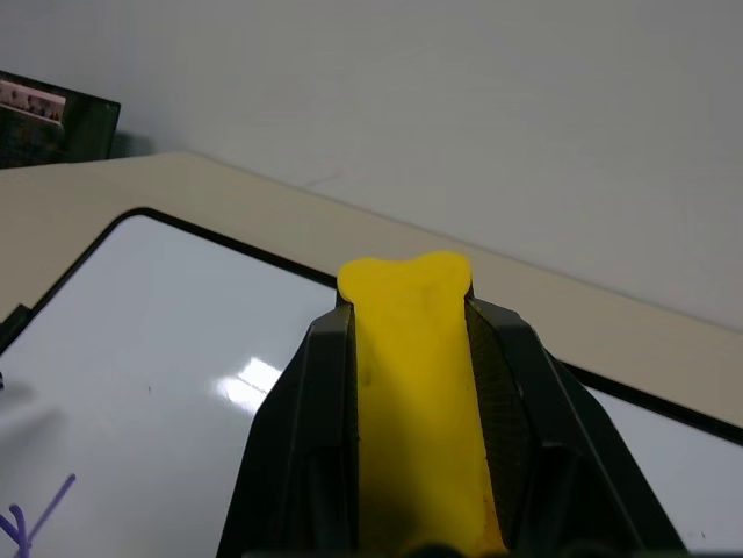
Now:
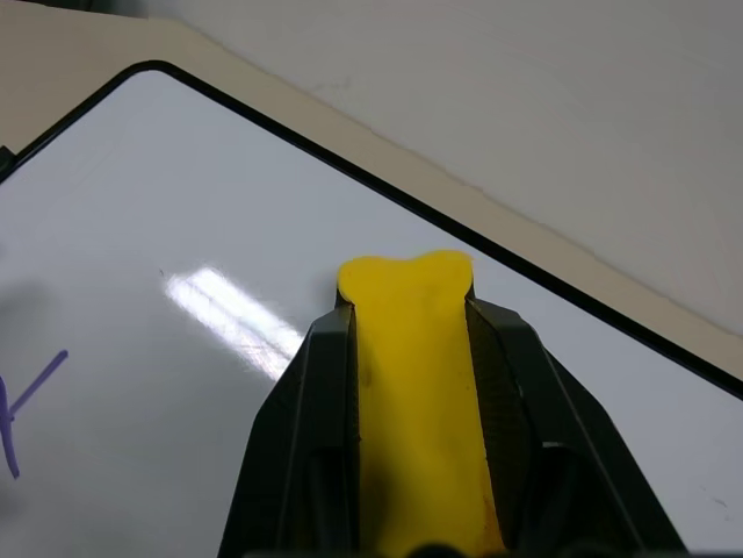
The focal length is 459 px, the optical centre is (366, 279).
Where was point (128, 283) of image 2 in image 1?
[124, 404]
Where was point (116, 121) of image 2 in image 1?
[110, 265]
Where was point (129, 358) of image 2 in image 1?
[128, 474]
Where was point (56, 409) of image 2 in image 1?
[66, 532]
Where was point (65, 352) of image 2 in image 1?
[73, 476]
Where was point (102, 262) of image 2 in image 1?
[102, 389]
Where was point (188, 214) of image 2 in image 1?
[172, 335]
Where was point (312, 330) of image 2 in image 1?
on the gripper
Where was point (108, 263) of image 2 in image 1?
[107, 389]
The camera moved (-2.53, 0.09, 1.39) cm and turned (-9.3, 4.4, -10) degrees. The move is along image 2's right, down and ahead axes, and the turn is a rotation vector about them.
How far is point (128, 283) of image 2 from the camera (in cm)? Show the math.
Match in image 1: (124, 404)
Lens distortion: small
Corrected for the turn = (124, 404) rotated by (9.3, -4.4, 10) degrees = (71, 283)
Disparity in x = 71 - 128 = -57 px
Pixels from centre = 71 - 366 = -295 px
Depth = (focal length * move right - pixels from centre * move ahead) / disparity = (459 * (-2.53) - (-295) * 1.39) / (-57) = (-1161.27 - (-410.05)) / (-57) = -751.22 / (-57) = 13.2 cm
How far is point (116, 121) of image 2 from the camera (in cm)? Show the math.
Match in image 1: (110, 265)
Lens distortion: small
Corrected for the turn = (110, 265) rotated by (9.3, -4.4, 10) degrees = (68, 136)
Disparity in x = 68 - 116 = -48 px
Pixels from centre = 68 - 366 = -298 px
Depth = (focal length * move right - pixels from centre * move ahead) / disparity = (459 * (-2.53) - (-298) * 1.39) / (-48) = (-1161.27 - (-414.22)) / (-48) = -747.05 / (-48) = 15.6 cm
